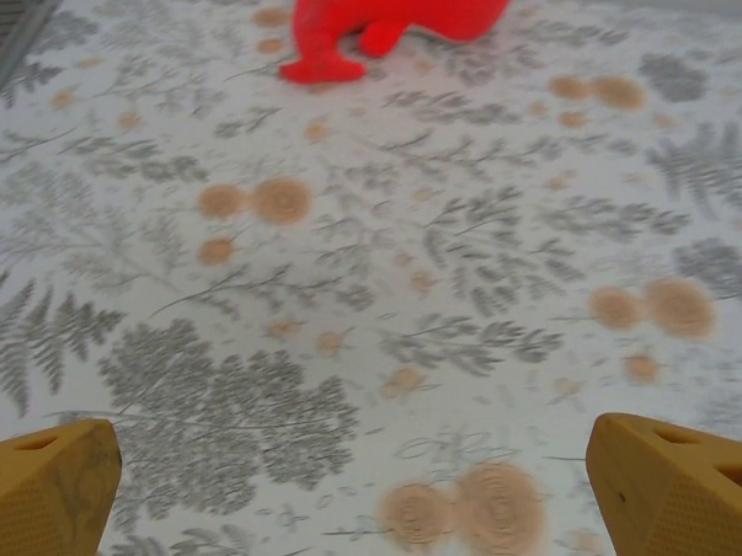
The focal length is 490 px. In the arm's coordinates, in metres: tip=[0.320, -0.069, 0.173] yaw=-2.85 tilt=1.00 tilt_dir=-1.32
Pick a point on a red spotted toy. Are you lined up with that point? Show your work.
Red spotted toy: at (377, 1)
Going straight down, the gripper lands at: (336, 514)
Error right in the picture ≈ 0.030 m
Error up in the picture ≈ 0.347 m
Picture right, in the arm's axes = (cos(yaw), sin(yaw)) = (cos(-2.85), sin(-2.85)) = (-0.958, -0.287)
Picture up, in the arm's axes = (-sin(yaw), cos(yaw)) = (0.287, -0.958)
Move = error right × picture right + error up × picture up = 0.030 × (-0.958, -0.287) + 0.347 × (0.287, -0.958) = (0.071, -0.341) m
Target = tip + move = (0.320, -0.069) + (0.071, -0.341) = (0.391, -0.410) m
Distance to move = √(0.071² + (-0.341)²) = 0.348 m
Lined up (within 0.02 m)? 0.348 ≥ 0.02, so no
